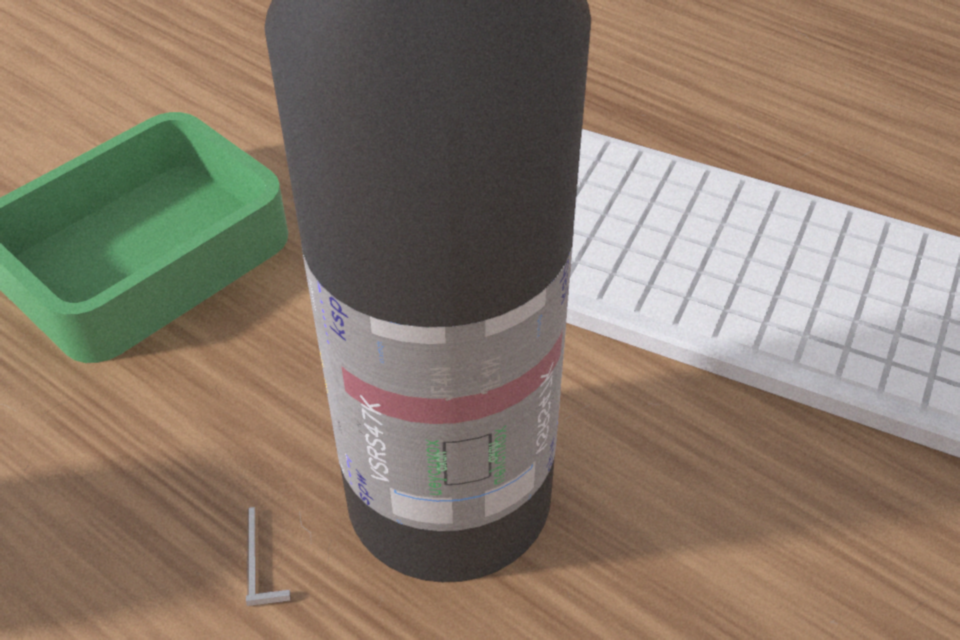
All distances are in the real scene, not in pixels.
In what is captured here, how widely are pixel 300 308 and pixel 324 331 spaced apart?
0.188 m

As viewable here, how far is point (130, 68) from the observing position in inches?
26.48

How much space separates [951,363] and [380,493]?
26.9 centimetres

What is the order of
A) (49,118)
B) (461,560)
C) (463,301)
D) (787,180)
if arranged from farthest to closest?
(49,118) → (787,180) → (461,560) → (463,301)

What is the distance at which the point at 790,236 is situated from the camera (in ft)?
1.792

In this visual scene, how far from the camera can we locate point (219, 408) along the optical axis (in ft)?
1.627

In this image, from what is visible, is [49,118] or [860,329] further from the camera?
[49,118]

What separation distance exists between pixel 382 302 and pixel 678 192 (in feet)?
0.953

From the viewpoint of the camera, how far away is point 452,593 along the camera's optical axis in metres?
0.434

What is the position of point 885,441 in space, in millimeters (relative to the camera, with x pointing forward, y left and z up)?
(483, -180, -54)

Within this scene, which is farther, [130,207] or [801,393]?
[130,207]

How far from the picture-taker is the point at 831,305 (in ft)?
1.688

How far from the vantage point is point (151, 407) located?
1.629 feet

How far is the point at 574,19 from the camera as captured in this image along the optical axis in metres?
0.280

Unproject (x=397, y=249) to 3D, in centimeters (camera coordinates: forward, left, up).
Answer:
(29.9, 2.3, 1.9)

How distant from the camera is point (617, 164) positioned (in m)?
0.584

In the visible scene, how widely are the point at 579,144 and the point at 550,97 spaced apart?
0.123 feet
